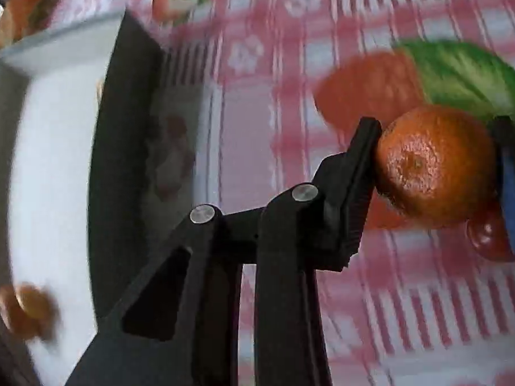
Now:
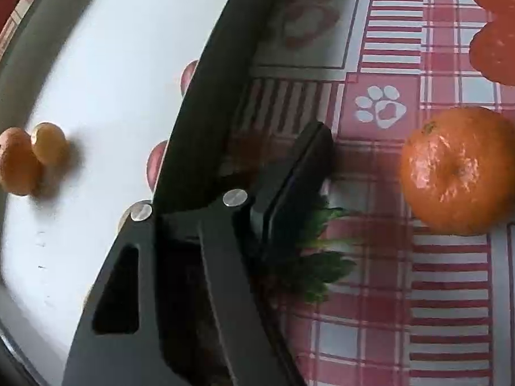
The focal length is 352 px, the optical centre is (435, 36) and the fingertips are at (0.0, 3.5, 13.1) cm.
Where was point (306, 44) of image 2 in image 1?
[172, 196]
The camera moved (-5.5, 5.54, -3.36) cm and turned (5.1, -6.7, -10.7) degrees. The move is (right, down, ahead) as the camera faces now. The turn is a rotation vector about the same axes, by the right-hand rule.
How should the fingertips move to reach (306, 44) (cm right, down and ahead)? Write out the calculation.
Same point in image 1: (172, 196)
Lens distortion: too large to triangulate
Depth by eye ≈ 15.3 cm
Right of the camera ≈ -5.9 cm
Down from the camera ≈ 0.4 cm
Offset = (right, down, depth) − fingertips = (-5.9, 0.4, 15.3) − (0.0, 3.5, 13.1) = (-5.9, -3.1, 2.2) cm
Between the fingers? no
